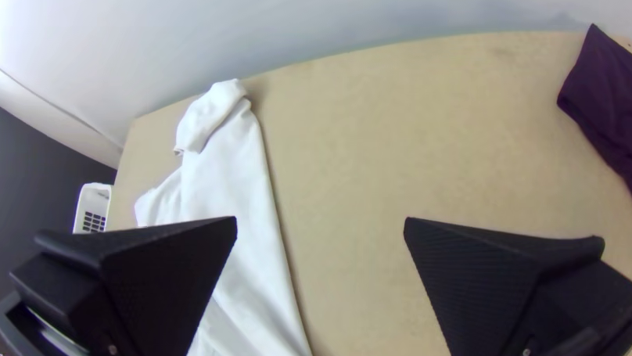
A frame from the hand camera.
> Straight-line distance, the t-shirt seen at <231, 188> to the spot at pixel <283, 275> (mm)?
The real-world distance between the t-shirt seen at <231, 188> and the spot at pixel <283, 275> is approximately 151 millimeters.
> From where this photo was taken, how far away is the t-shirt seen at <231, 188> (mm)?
The t-shirt seen at <231, 188> sits 383 millimeters from the camera.
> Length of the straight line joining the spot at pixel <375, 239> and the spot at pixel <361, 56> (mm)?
In the real scene, the spot at pixel <375, 239> and the spot at pixel <361, 56> are separated by 258 millimeters, point to point.
